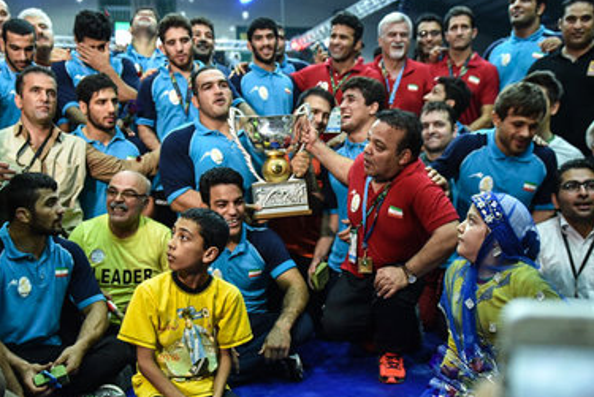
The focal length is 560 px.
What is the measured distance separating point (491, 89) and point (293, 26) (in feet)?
47.7

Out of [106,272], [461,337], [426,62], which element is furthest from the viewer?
[426,62]

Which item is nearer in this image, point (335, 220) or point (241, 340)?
point (241, 340)

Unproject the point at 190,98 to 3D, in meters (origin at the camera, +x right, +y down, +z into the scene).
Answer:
(-0.84, -0.78, 4.49)

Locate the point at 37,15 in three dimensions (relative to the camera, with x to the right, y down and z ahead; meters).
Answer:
(-2.31, -1.62, 5.07)

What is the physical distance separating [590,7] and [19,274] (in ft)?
14.1

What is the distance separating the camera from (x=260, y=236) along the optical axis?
376 centimetres

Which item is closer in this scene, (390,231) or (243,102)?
(390,231)

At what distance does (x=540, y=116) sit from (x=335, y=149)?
1.53 meters

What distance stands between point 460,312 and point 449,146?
1.81 meters

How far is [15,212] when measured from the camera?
2971mm

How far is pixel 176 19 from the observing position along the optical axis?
456 cm

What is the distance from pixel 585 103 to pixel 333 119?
6.10ft

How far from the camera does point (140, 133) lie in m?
4.57

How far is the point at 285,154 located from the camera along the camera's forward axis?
12.3 feet

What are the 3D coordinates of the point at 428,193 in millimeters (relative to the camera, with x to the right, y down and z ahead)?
(808, -24, 3474)

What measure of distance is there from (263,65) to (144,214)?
69.2 inches

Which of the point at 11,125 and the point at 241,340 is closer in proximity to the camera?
the point at 241,340

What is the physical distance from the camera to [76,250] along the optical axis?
3151mm

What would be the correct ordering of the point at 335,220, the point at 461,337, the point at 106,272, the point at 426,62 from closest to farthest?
the point at 461,337 → the point at 106,272 → the point at 335,220 → the point at 426,62

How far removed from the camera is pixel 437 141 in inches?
172

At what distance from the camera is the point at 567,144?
3.90 m

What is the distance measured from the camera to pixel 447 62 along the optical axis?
5289 mm
